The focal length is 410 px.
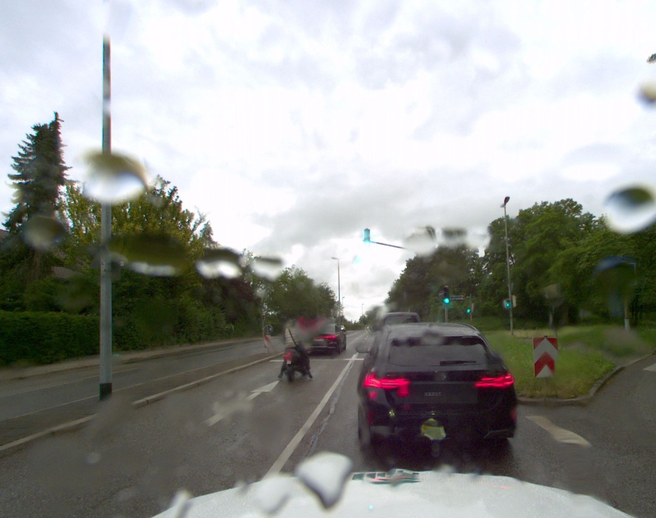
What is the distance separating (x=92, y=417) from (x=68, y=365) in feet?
46.2

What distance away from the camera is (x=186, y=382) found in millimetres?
10255

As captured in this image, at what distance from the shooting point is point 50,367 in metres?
17.9

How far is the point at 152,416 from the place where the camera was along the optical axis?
278 inches

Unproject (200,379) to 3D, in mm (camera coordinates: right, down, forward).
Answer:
(-3231, 3129, 10750)

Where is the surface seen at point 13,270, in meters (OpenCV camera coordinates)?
(-18.98, 0.92, 27.97)

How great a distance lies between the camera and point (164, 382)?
10.5m

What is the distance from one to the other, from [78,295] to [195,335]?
1030 cm

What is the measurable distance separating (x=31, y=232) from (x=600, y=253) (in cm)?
3209

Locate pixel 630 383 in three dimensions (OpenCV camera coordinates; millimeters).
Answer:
(6460, 2564, 7660)

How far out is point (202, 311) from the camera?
124 feet

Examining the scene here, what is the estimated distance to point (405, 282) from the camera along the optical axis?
70.0m

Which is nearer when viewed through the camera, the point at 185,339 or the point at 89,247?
the point at 89,247

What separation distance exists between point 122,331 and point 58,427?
19991mm

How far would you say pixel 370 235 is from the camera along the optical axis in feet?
64.6

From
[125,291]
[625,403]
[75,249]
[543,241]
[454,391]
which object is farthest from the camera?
[543,241]

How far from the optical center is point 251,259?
72968mm

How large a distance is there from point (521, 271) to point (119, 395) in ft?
138

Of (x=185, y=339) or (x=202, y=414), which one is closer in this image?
(x=202, y=414)

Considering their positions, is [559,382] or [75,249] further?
[75,249]

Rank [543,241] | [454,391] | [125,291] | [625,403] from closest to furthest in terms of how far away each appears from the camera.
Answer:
[454,391], [625,403], [125,291], [543,241]

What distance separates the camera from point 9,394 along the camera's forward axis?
11262mm

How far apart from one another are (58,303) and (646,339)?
29695 millimetres
